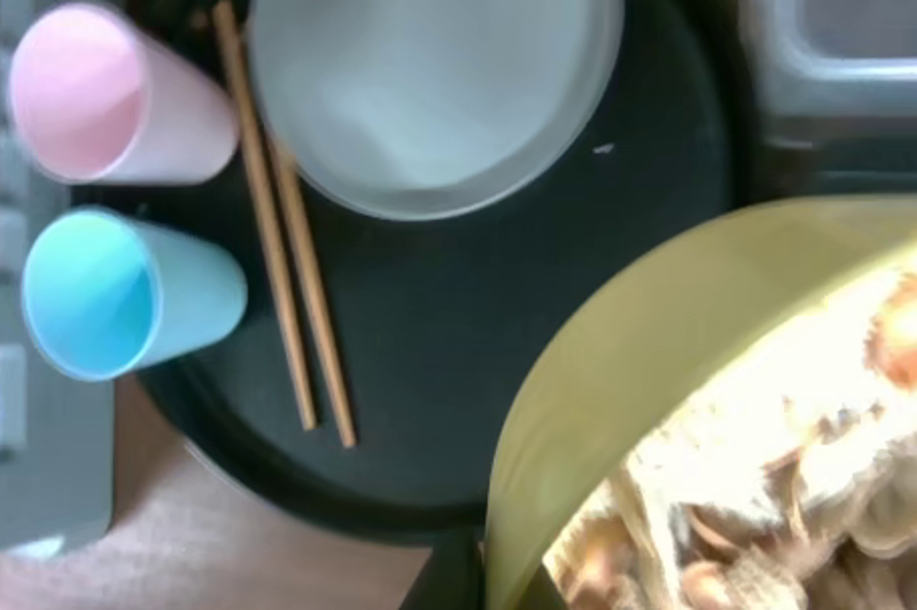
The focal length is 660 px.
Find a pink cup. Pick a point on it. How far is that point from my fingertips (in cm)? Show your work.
Where the fingertips would meet: at (482, 562), depth ≈ 9.5 cm
Pink cup: at (123, 115), depth ≈ 33.6 cm
Ahead = object depth - fingertip depth = 33.6 - 9.5 = 24.1 cm
Right of the fingertips ≈ -18.6 cm
Down from the fingertips ≈ -14.2 cm
Straight-line distance = √(ahead² + right² + down²) = √(24.1² + (-18.6)² + (-14.2)²) = 33.6 cm
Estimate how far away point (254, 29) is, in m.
0.34
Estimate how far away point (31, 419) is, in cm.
35.3
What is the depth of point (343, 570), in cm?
36.6
